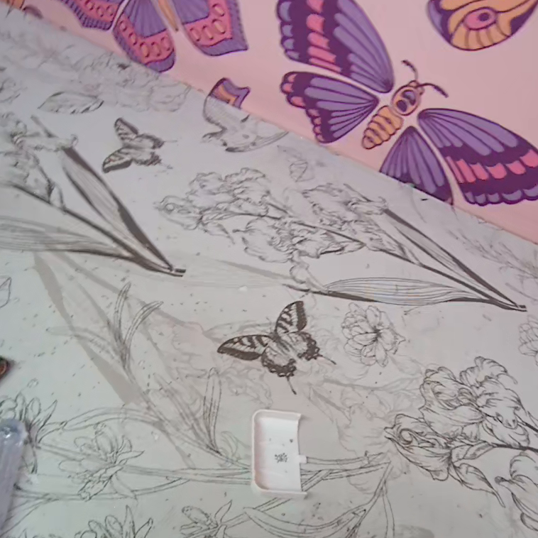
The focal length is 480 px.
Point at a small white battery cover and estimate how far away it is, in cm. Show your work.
Location: (277, 456)
Edge pixels: (278, 411), (278, 496)
Span in pixels = 496 − 411 = 85 px
Physical span ≈ 5.4 cm
Depth = focal length × physical span ÷ span in pixels = 480 × 5.4 ÷ 85 = 30.5 cm
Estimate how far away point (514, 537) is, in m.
0.33
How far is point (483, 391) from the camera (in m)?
0.40
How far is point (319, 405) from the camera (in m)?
0.35
